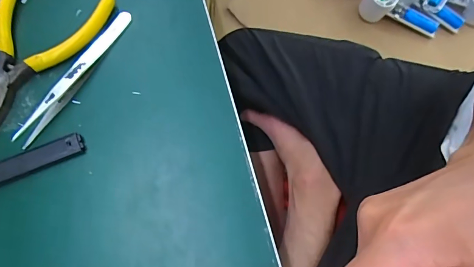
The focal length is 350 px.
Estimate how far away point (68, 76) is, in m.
0.24
